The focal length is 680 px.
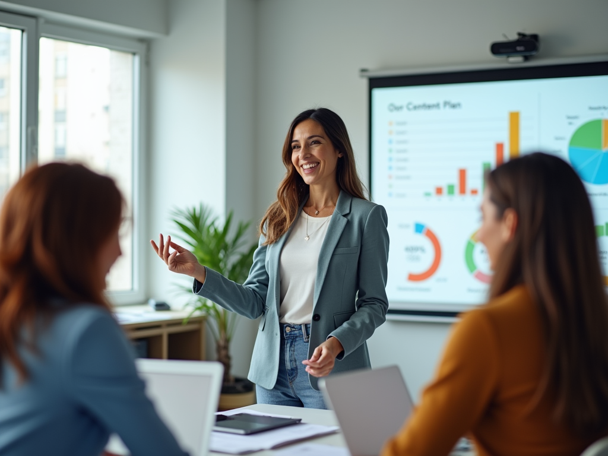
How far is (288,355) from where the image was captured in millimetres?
2346

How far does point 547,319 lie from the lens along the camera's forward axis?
117 centimetres

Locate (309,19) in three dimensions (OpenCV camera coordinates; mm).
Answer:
(35, -1442, 4688)

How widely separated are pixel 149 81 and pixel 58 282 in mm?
4002

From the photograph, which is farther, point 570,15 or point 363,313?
point 570,15

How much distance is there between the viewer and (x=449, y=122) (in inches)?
165

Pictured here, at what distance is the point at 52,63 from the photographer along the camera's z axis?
4301mm

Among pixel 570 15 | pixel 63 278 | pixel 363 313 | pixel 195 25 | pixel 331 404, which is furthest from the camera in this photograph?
pixel 195 25

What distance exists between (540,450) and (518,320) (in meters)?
0.23

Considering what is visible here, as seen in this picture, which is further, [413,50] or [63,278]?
[413,50]

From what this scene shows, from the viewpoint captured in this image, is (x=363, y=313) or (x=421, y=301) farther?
(x=421, y=301)

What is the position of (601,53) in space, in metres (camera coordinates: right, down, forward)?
(1.68, -0.99, 3.84)

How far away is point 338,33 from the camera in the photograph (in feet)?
15.0

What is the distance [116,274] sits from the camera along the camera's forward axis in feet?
15.6

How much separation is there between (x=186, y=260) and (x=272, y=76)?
2.76m

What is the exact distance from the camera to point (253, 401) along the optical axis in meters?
4.42

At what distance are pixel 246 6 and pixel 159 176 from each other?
135 centimetres

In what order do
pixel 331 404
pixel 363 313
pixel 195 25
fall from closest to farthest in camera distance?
pixel 331 404 → pixel 363 313 → pixel 195 25

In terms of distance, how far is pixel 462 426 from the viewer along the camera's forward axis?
3.80 ft

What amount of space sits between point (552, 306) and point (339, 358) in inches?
46.4

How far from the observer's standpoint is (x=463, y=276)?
417 centimetres

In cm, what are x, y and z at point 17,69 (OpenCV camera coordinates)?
(-171, -95, 405)

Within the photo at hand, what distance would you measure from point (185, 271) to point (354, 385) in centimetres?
98
